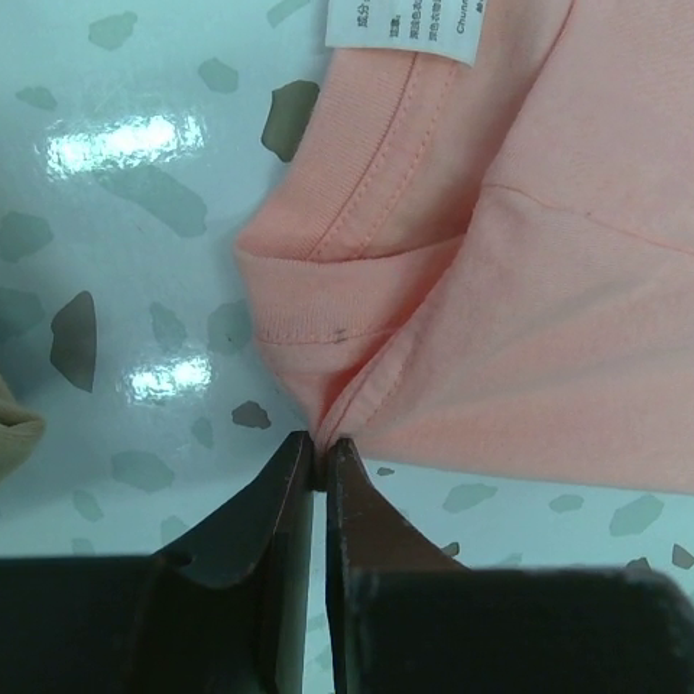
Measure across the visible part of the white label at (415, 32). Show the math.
Physical size ≈ 3.6 cm
Opposite edges: (326, 32), (480, 32)
Size in pixels = 480 - 326 = 154 px
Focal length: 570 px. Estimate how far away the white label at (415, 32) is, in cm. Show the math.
Distance from the camera = focal length * physical size / size in pixels = 570 * 3.6 / 154 = 13.3 cm
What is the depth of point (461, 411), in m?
0.162
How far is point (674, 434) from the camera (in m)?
0.182
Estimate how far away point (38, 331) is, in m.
0.145
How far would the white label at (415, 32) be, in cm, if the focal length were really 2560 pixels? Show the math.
Distance from the camera = focal length * physical size / size in pixels = 2560 * 3.6 / 154 = 59.8 cm
